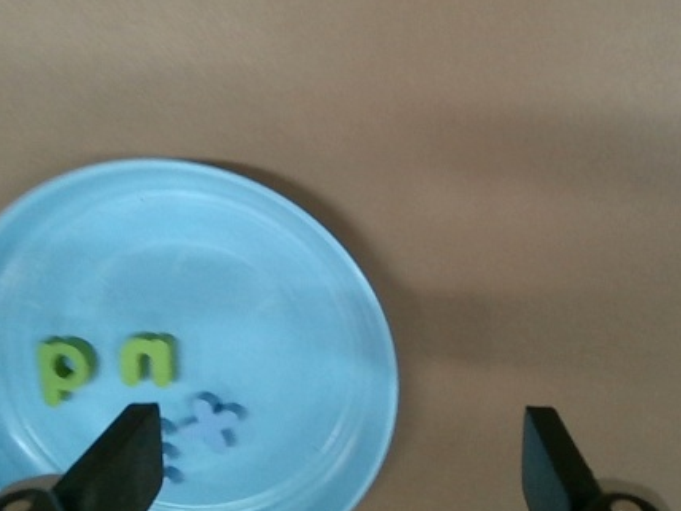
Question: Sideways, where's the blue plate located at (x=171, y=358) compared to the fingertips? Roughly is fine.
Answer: Around 3 inches left.

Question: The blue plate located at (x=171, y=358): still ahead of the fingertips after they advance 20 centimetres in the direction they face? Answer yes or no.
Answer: no

